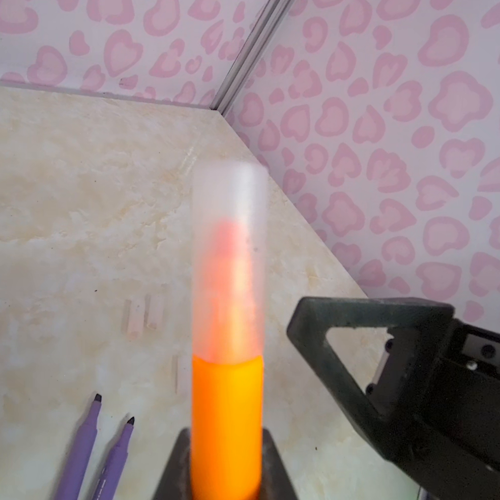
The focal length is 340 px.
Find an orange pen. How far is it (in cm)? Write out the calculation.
Position in the image: (240, 440)
Edge pixels: (192, 359), (262, 360)
Size in the image = √((262 − 192)² + (360 − 359)²) = 70 px
Real size ≈ 1.4 cm
Depth = focal length × real size ÷ size in the image = 340 × 1.4 ÷ 70 = 6.8 cm
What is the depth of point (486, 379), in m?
0.137
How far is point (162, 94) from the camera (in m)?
0.702
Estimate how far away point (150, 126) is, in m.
0.594
